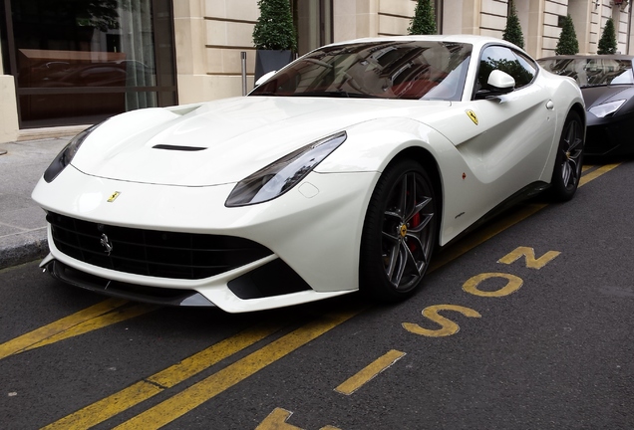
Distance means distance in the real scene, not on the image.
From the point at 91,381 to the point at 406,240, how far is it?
5.54ft

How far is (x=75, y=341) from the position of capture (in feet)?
10.2

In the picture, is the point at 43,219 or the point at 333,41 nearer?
the point at 43,219

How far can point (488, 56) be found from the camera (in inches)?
187

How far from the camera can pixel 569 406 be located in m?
2.49

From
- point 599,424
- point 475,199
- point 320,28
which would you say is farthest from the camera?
point 320,28

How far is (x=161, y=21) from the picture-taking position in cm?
1134

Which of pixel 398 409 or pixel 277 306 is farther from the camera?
pixel 277 306

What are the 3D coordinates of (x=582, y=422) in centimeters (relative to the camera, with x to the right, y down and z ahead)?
(91, 72, 238)

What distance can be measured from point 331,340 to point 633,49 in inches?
1650

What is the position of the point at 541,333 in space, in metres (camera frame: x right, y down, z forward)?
(1.02, 0.54, 3.15)

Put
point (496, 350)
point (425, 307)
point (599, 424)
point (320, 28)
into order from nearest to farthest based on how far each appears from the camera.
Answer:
1. point (599, 424)
2. point (496, 350)
3. point (425, 307)
4. point (320, 28)

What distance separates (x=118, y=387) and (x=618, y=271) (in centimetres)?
290

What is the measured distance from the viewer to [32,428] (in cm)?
239

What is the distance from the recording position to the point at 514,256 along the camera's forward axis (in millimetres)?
4387

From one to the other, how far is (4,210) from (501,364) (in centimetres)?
406

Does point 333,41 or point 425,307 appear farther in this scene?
point 333,41

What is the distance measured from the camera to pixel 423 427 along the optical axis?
2365 millimetres

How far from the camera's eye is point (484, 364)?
283 centimetres

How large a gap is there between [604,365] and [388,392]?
931mm

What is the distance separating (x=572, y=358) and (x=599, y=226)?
2483 millimetres

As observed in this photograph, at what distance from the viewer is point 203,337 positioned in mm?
3129

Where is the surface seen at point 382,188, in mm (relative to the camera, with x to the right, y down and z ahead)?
(309, -125, 3275)
